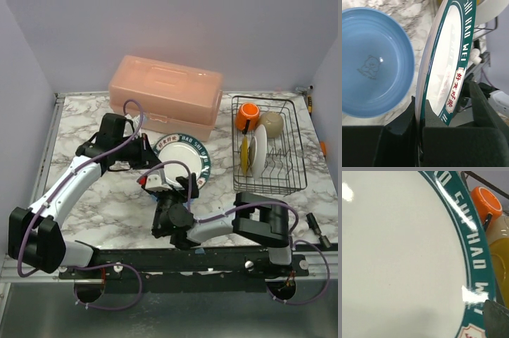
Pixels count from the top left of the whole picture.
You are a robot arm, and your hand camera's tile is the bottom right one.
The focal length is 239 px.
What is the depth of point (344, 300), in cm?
12.2
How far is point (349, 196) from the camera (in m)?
0.14
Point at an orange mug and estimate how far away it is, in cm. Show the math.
Location: (486, 202)
Edge pixels: (480, 187), (494, 220)
Size in the image = √((494 - 480)² + (220 - 187)²) = 36 px
Real size ≈ 8.0 cm
Depth = focal length · real size / size in the image = 239 · 8.0 / 36 = 53.1 cm
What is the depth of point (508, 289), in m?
0.36
